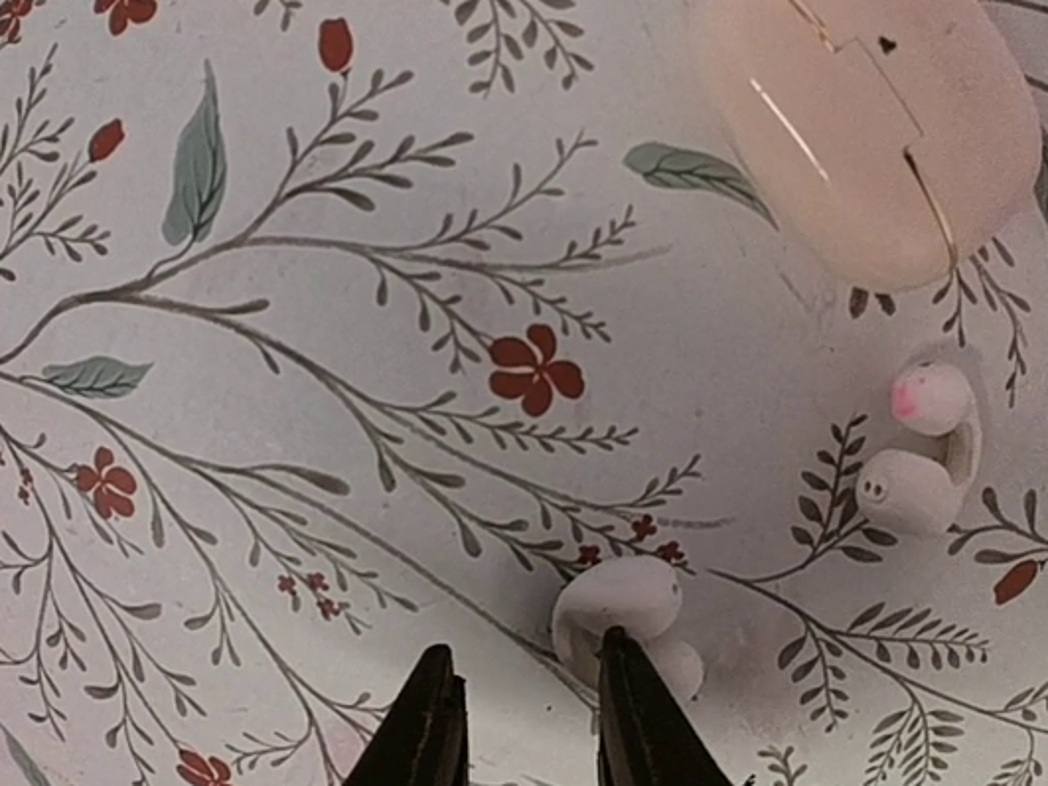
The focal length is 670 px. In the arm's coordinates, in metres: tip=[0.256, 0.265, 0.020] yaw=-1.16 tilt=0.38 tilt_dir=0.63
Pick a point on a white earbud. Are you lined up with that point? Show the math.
White earbud: pixel (910, 492)
Going straight down, the gripper lands at: (536, 626)
Error right in the picture ≈ 0.057 m
Error up in the picture ≈ 0.026 m
Picture right, in the arm's axes = (cos(yaw), sin(yaw)) = (cos(-1.16), sin(-1.16)) = (0.399, -0.917)
Picture up, in the arm's axes = (-sin(yaw), cos(yaw)) = (0.917, 0.399)
Move = error right × picture right + error up × picture up = 0.057 × (0.399, -0.917) + 0.026 × (0.917, 0.399) = (0.047, -0.042) m
Target = tip + move = (0.256, 0.265) + (0.047, -0.042) = (0.303, 0.223) m
Distance to move = √(0.047² + (-0.042)²) = 0.063 m
Lined up (within 0.02 m)? 0.063 ≥ 0.02, so no
